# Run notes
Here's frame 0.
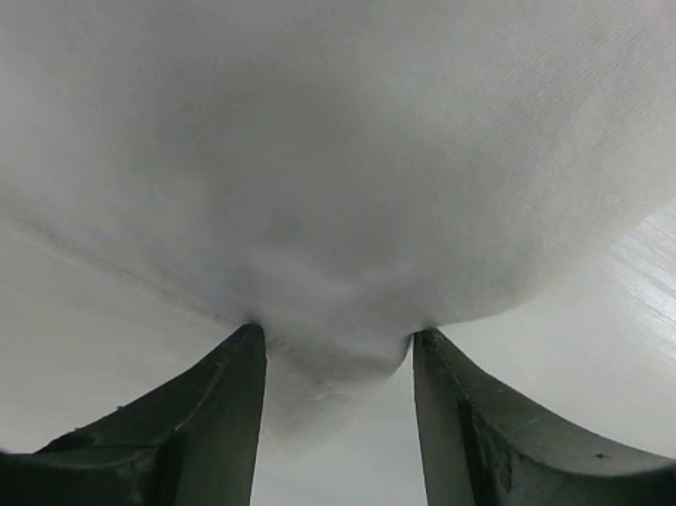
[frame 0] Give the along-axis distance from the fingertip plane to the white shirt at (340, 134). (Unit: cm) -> 1.0 centimeters
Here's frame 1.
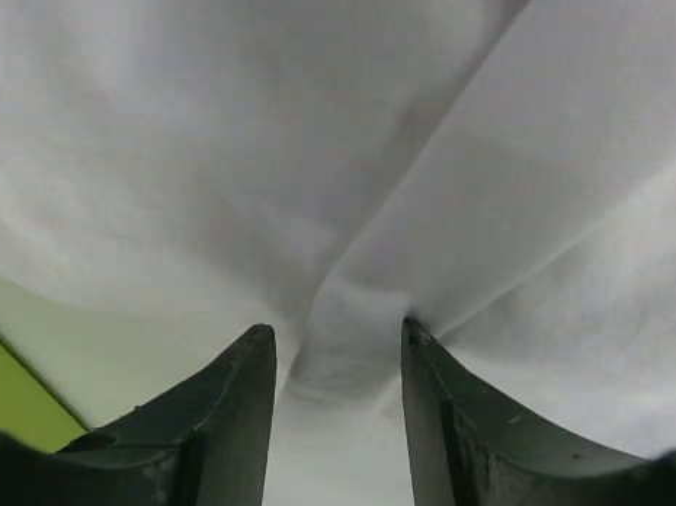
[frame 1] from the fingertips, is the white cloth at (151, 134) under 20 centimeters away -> Yes
